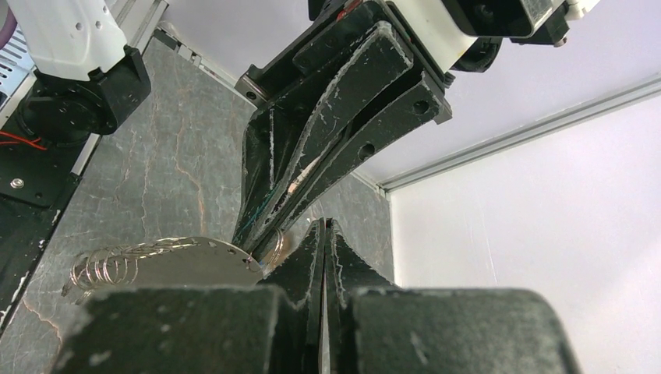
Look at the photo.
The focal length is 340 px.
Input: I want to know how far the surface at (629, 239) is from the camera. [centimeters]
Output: 61.7 cm.
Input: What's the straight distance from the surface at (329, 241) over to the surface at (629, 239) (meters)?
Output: 0.753 m
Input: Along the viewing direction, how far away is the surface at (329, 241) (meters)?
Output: Around 0.113 m.
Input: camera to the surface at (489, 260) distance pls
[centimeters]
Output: That's 76.0 cm.
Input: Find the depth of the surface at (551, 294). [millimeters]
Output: Maybe 659 mm.
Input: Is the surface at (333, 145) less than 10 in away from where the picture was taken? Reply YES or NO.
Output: YES
